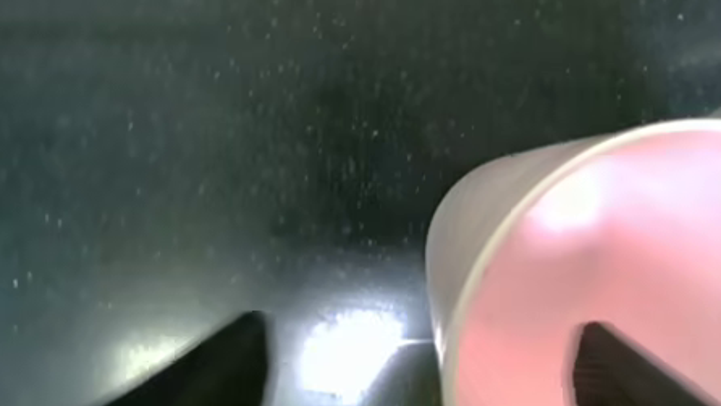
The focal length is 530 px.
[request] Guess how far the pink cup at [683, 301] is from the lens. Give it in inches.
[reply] ~4.5 in
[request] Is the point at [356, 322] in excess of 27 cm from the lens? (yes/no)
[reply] no
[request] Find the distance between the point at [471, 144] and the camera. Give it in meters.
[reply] ~0.154 m
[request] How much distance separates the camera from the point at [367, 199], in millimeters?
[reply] ~153 mm
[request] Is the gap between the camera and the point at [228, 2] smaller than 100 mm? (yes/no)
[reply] no
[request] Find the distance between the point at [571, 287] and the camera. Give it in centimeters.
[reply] ~14.3 cm
